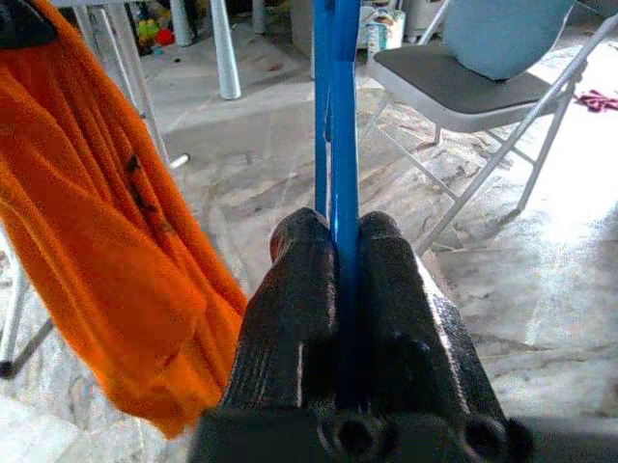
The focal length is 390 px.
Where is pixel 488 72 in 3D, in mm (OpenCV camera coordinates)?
(406, -359, 876)

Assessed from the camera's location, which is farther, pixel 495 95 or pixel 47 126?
pixel 495 95

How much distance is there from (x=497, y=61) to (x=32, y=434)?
3.972 feet

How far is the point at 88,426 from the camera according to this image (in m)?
0.747

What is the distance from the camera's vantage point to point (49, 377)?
0.809m

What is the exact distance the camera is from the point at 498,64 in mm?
852

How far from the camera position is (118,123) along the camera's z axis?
24.0 cm

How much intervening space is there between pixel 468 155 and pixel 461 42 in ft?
1.530

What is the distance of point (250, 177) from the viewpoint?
1.212 m

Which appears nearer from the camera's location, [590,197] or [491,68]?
[491,68]

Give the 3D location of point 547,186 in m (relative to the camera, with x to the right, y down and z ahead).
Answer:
(0.738, -0.139, 1.196)

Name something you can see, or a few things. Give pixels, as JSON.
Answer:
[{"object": "blue hanger", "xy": [334, 117]}]

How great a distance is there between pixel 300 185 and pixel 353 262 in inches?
44.08

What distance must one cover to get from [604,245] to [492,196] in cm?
30.5

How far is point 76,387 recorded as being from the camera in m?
0.796

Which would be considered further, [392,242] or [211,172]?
[211,172]

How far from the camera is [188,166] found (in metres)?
1.244

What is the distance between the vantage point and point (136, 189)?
0.255m
